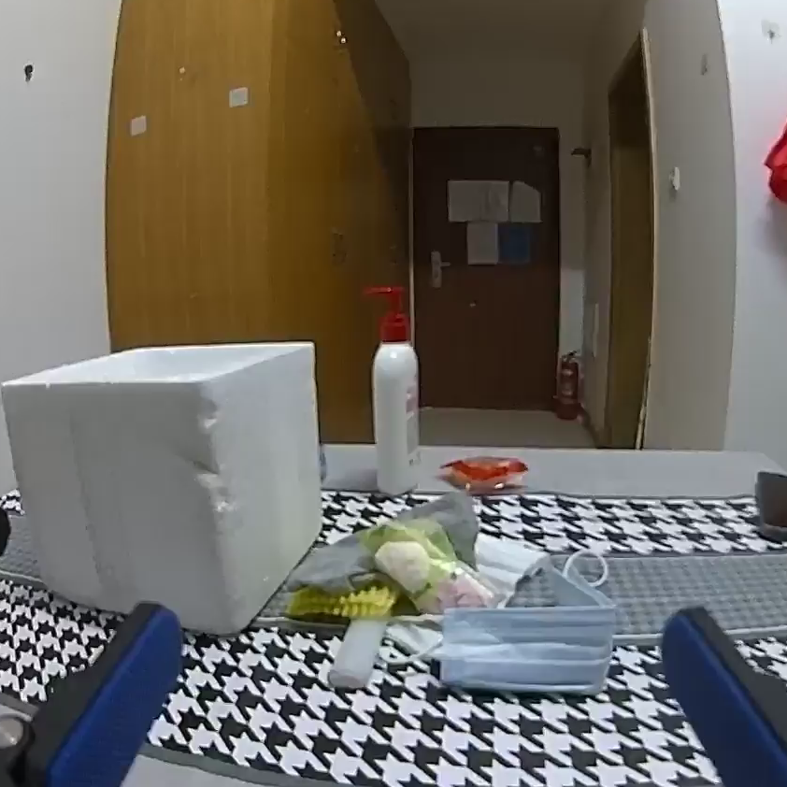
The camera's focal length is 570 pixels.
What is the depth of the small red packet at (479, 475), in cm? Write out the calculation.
True size ≈ 8.6 cm
Edges: (441, 475), (523, 475)
Size in pixels = 523 − 441 = 82 px
Distance = focal length × true size ÷ size in pixels = 570 × 8.6 ÷ 82 = 59.8 cm
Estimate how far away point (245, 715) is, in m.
0.261
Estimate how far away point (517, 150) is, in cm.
358.3
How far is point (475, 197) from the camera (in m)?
3.727
